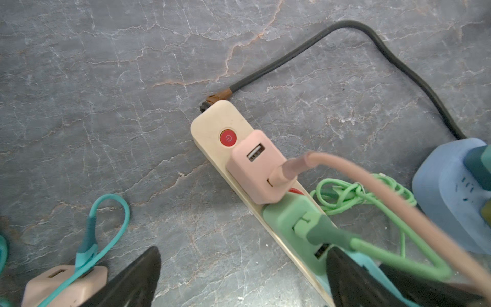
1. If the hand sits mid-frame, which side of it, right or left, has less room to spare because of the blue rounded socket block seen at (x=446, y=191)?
Right
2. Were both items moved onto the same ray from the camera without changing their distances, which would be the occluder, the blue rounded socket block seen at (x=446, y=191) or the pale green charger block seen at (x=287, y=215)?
The pale green charger block
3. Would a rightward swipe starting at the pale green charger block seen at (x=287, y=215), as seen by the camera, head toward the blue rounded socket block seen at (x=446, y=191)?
Yes
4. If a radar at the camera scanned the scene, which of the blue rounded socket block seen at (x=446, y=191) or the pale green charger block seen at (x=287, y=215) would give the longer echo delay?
The blue rounded socket block
